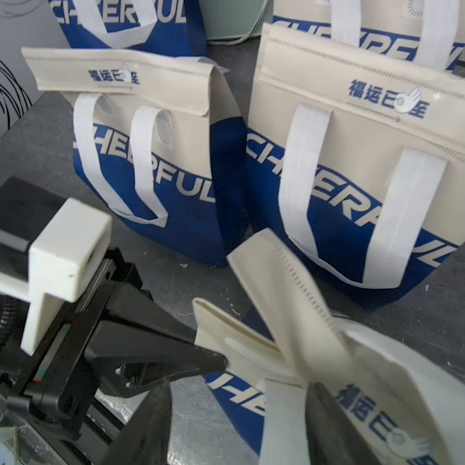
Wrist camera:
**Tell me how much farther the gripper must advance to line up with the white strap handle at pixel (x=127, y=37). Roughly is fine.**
37cm

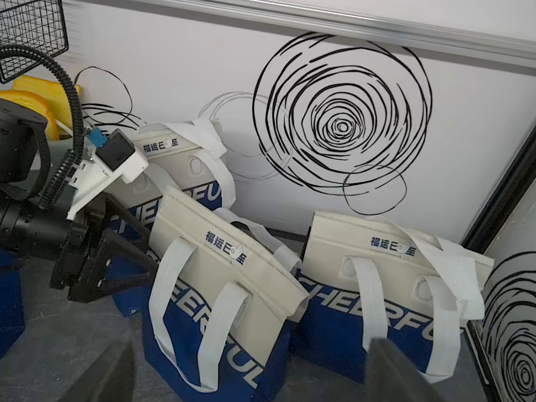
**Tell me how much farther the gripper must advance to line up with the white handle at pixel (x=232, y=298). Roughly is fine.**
17cm

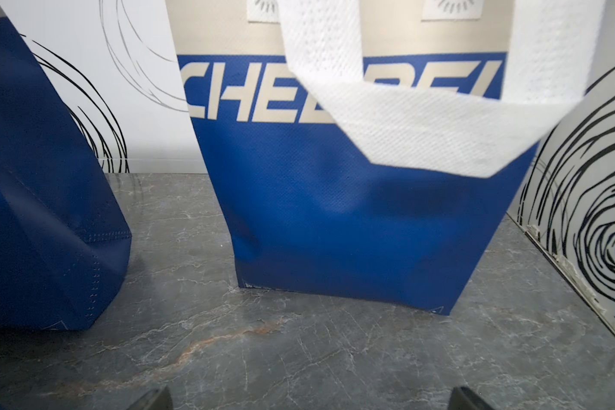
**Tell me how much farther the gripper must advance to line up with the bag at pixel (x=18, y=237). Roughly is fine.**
9cm

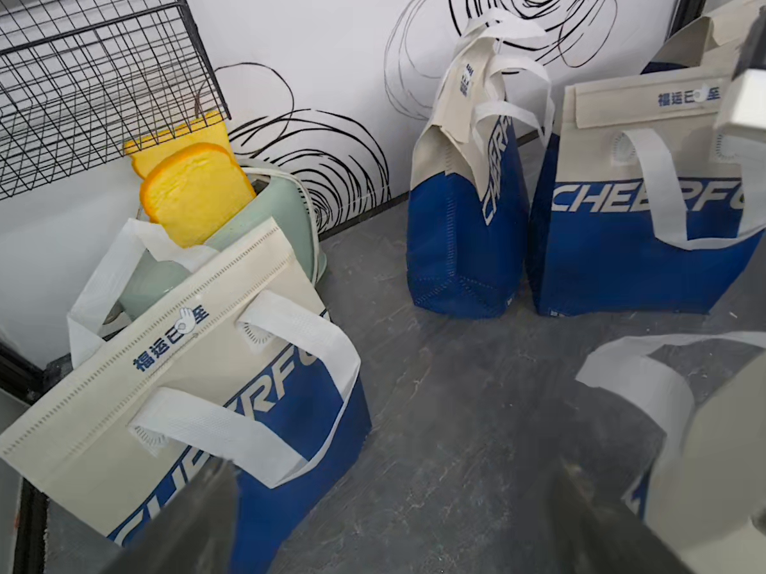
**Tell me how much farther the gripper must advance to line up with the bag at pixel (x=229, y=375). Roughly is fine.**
17cm

